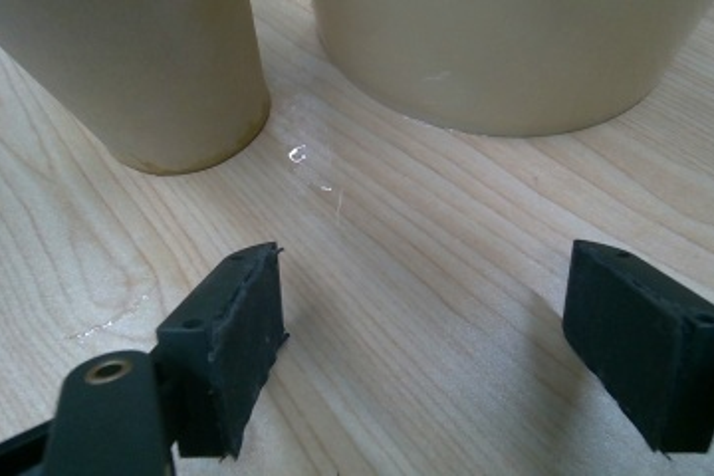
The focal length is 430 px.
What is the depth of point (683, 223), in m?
0.120
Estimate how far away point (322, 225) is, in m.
0.120
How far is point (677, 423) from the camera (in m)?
0.063
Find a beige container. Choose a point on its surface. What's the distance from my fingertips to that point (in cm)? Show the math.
Where the fingertips would meet: pixel (420, 262), depth ≈ 11.2 cm
Beige container: pixel (492, 66), depth ≈ 11.6 cm
Ahead = object depth − fingertip depth = 11.6 − 11.2 = 0.4 cm
Right of the fingertips ≈ 2.0 cm
Down from the fingertips ≈ -5.3 cm
Total distance = √(ahead² + right² + down²) = √(0.4² + 2.0² + (-5.3)²) = 5.7 cm
